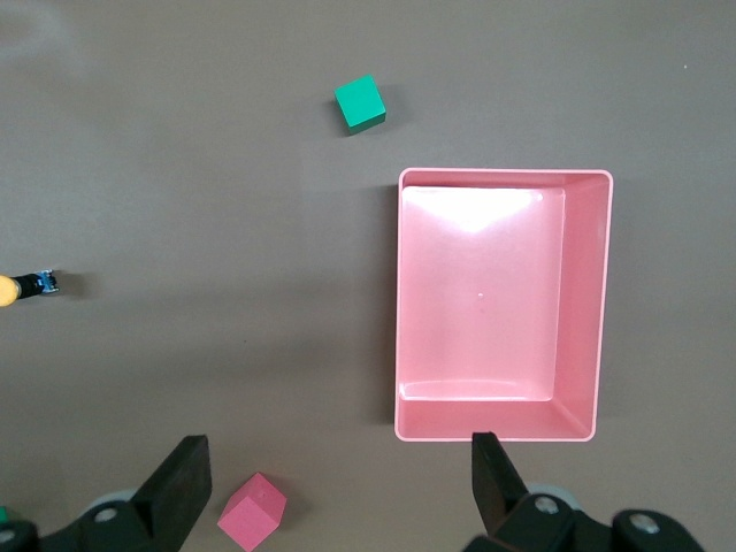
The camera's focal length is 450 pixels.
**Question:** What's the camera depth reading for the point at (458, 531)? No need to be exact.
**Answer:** Approximately 66 centimetres.

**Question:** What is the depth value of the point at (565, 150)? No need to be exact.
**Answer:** Approximately 59 centimetres.

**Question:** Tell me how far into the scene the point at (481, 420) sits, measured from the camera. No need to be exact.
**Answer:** Approximately 58 centimetres.

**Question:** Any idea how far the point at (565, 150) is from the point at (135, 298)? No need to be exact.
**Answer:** Approximately 62 centimetres.

